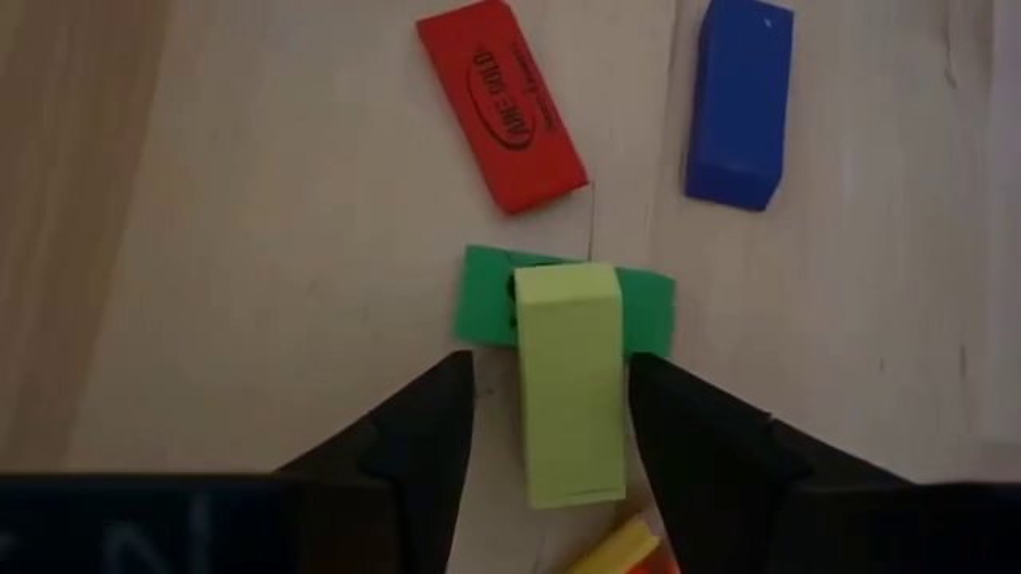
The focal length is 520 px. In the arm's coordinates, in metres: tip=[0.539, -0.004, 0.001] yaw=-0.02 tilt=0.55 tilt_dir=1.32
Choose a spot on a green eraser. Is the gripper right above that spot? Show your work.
Green eraser: pixel (568, 294)
Going straight down, the gripper lands at: (561, 382)
Error right in the image ~ -0.002 m
Error up in the image ~ 0.016 m
Image right, in the arm's axes = (cos(yaw), sin(yaw)) = (cos(-0.02), sin(-0.02)) = (1.000, -0.020)
Image up, in the arm's axes = (-sin(yaw), cos(yaw)) = (0.020, 1.000)
Move = error right * image right + error up * image up = -0.002 * (1.000, -0.020) + 0.016 * (0.020, 1.000) = (-0.002, 0.016) m
Target = tip + move = (0.539, -0.004) + (-0.002, 0.016) = (0.537, 0.012) m
Length of the move = sqrt((-0.002)**2 + 0.016**2) = 0.016 m
Lined up (within 0.02 m)? 0.016 < 0.02, so yes
